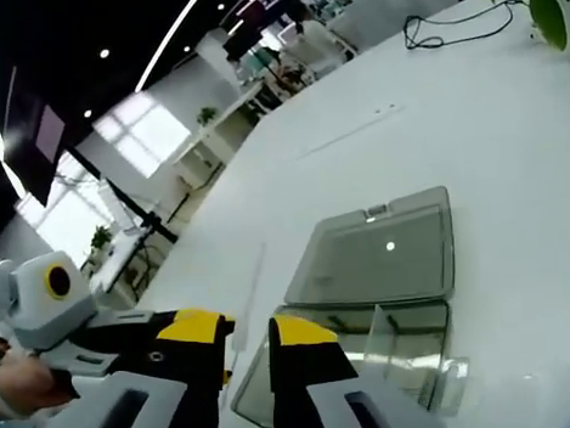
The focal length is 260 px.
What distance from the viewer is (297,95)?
42.41 inches

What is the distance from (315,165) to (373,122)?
145 mm

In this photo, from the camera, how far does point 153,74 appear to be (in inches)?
176.87

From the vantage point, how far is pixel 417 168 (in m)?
0.298

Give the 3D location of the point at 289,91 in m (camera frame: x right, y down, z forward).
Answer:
(0.116, -1.833, 3.584)

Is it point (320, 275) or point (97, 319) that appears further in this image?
point (320, 275)

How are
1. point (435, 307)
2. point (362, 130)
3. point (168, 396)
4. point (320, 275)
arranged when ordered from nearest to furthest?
1. point (168, 396)
2. point (435, 307)
3. point (320, 275)
4. point (362, 130)

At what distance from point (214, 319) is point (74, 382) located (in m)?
0.110

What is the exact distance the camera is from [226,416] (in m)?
0.219

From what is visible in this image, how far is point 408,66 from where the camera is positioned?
495mm

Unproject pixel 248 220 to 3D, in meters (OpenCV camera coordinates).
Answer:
(-0.076, 0.014, 0.536)

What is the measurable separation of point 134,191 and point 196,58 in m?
3.642

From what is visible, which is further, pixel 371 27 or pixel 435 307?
pixel 371 27

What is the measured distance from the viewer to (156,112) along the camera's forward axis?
455.6 centimetres

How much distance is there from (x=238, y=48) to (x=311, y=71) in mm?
1815

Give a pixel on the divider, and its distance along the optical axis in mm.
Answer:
(384, 344), 187 mm

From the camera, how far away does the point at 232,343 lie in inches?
12.09

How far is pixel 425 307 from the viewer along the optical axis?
0.152 metres
